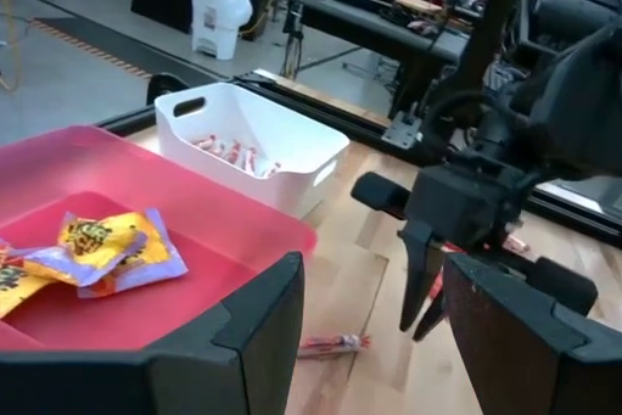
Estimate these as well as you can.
Prompt: For the gripper to distance itself from the pink basket at x=74, y=170, does it need to move left or right?
Response: right

Prompt: Does a forward move of 10 cm take the gripper's fingertips past the pink basket at x=74, y=170?
Response: no

